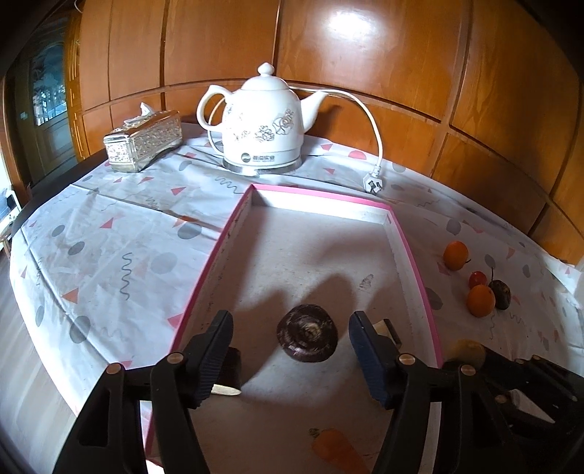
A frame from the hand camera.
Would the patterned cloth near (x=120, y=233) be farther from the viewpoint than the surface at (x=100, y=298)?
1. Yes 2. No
1.
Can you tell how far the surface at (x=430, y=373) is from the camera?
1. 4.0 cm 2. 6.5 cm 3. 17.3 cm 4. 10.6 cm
2.
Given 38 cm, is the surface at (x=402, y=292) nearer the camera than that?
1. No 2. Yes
2.
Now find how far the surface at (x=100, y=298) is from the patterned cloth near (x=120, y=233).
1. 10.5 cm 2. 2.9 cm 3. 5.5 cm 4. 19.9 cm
1.
